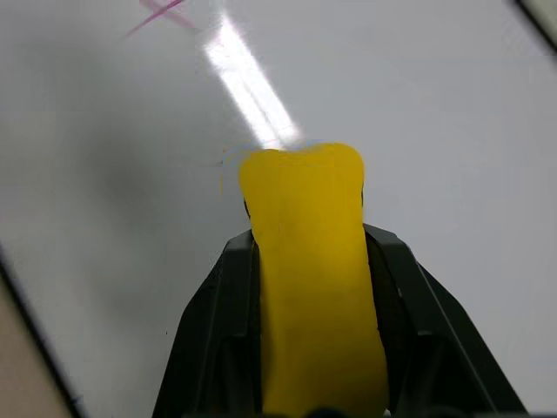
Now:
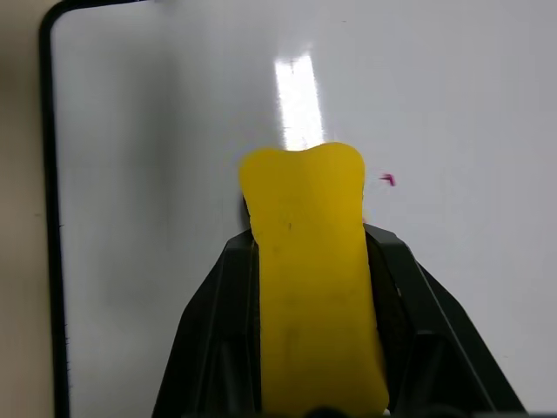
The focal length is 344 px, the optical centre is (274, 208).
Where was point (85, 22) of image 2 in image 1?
out of view
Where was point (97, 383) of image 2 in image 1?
[35, 269]
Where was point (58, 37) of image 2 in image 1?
out of view
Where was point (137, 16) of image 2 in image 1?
out of view
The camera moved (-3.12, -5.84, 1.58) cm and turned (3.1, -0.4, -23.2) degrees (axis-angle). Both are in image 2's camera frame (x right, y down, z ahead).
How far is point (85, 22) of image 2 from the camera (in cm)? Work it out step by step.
In image 1: out of view, so can't triangulate
Estimated depth: about 11.4 cm
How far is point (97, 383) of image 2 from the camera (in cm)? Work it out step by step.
In image 1: (35, 269)
Lens distortion: small
With the camera's turn undone = (35, 269) rotated by (-3.1, 0.4, 23.2) degrees = (29, 189)
Parallax in y = 189 - 383 = -194 px
Pixels from centre = 189 - 208 = -19 px
Depth = (focal length * move down - pixels from centre * move ahead) / parallax = (344 * (-5.84) - (-19) * 1.58) / (-194) = (-2008.96 - (-30.02)) / (-194) = -1978.94 / (-194) = 10.2 cm
